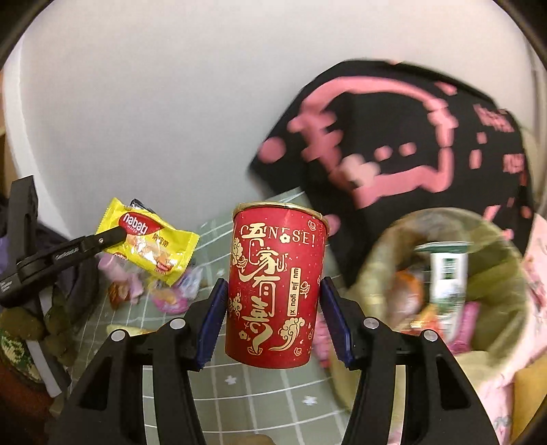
The red cup at (276, 290) to the green grid mat at (266, 387), how far (cm)? No need to be exact. Tell me briefly.
Answer:
Around 22 centimetres, point to point.
what is distance of the point at (410, 137) to the camera
Use cm. No need to be exact. Tell me briefly.
Answer:
Depth: 25 centimetres.
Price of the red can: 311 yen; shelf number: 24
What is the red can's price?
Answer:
311 yen
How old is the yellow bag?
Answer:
Can't tell from the photo
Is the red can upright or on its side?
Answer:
Upright
Okay, point (186, 383) versus point (370, 148): which one's closer to the camera? Tell me briefly.
Answer:
Point (186, 383) is the nearer one.
How much distance separates the camera from the green grid mat at (266, 387) (cm)? No need to be exact. Tell me briefly.
Answer:
23 centimetres.
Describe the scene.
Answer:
A red can with gold designs is between two black gripper jaws, above a green mat with grid lines. On the left, another black gripper is by a yellow snack bag. A container of packaged items is on the right, and a black item with a pink pattern is behind.
